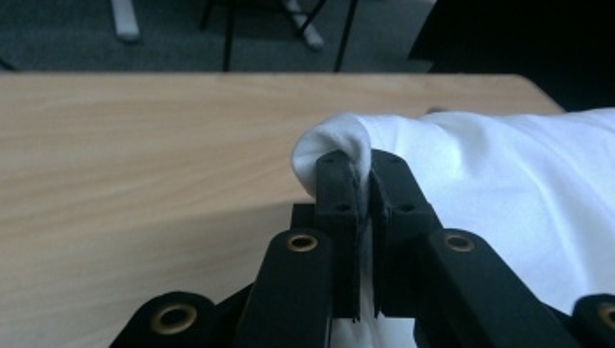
The range from the camera to pixel (11, 113) is 0.26 m.
The range from the camera to pixel (454, 44) is 1.26 m.
The range from the camera to pixel (104, 345) is 0.18 m.
The range from the camera to pixel (127, 187) is 0.25 m.
